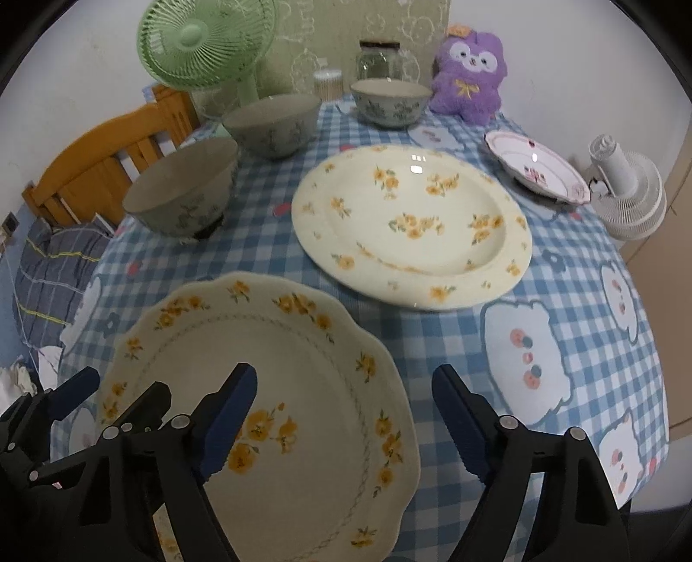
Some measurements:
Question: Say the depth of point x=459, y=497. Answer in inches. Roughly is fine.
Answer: Close to 5 in.

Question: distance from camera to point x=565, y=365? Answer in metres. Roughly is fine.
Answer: Looks like 0.16 m.

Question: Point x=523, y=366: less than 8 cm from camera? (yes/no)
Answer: no

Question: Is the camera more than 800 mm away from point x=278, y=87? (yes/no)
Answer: no

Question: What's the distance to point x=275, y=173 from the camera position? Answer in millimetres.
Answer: It's roughly 293 mm from the lens.

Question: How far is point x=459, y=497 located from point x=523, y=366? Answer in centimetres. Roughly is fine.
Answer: Roughly 10 cm.

